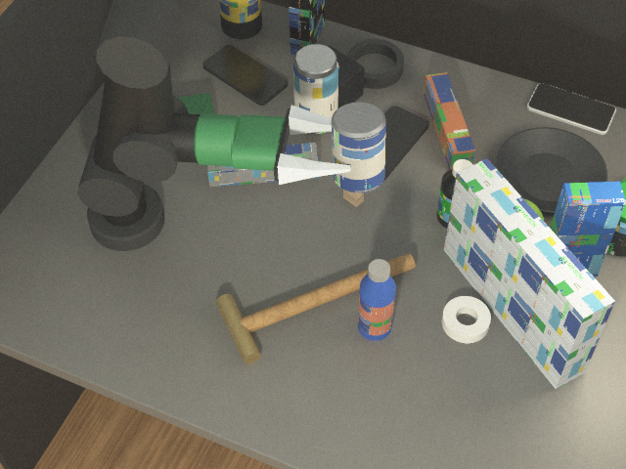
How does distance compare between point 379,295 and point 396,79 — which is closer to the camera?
point 379,295

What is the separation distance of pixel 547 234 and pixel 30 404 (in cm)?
108.9

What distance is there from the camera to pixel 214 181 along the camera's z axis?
5.488 feet

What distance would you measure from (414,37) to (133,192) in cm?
101.0

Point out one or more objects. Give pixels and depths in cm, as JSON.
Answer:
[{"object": "hammer", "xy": [291, 307], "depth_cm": 151.9}]

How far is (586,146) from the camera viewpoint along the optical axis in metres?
1.702

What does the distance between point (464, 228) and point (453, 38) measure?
0.861 metres

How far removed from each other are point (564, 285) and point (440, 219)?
1.082 ft

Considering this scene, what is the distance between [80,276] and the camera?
5.194 feet

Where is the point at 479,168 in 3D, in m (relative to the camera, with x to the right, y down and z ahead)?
(0.235, -0.093, 1.454)

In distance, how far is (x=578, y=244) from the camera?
1.505 meters

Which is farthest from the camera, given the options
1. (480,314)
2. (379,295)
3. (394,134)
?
(394,134)

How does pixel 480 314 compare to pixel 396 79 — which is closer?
pixel 480 314

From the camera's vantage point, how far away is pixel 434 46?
7.524ft

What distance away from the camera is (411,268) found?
157.1 cm

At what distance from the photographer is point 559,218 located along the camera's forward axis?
4.838ft

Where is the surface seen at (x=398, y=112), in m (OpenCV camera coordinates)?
(0.146, -0.208, 1.767)

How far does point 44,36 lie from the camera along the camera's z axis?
160.2 cm
